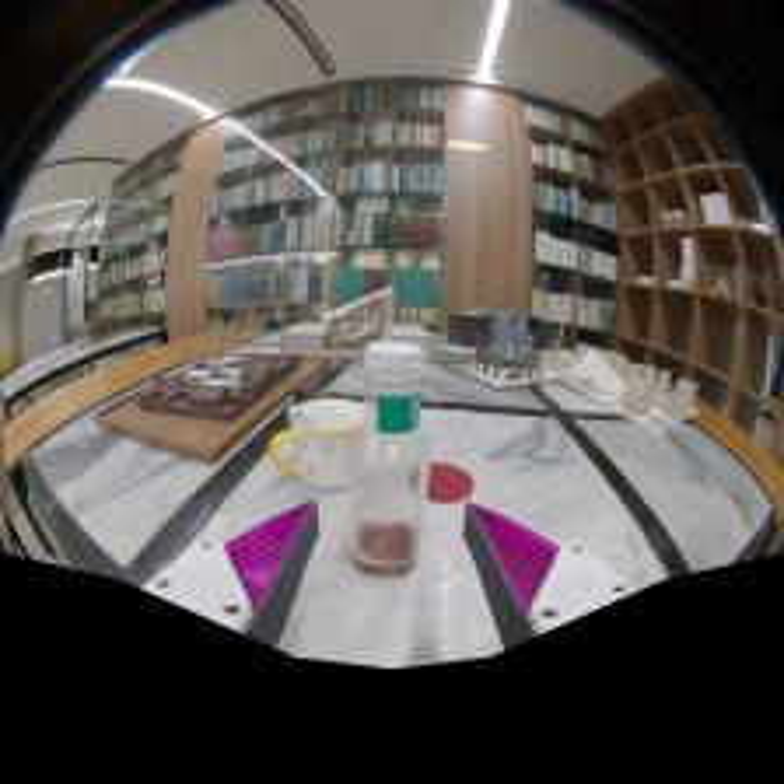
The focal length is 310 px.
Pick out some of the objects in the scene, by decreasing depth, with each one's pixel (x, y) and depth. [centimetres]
1. white architectural model: [344, 330], 105.0 cm
2. white architectural model: [642, 393], 67.8 cm
3. dark brown architectural model: [208, 390], 53.1 cm
4. brown wooden board: [208, 442], 41.3 cm
5. red round coaster: [446, 484], 39.7 cm
6. white yellow mug: [327, 432], 33.7 cm
7. clear glass bottle: [390, 477], 21.2 cm

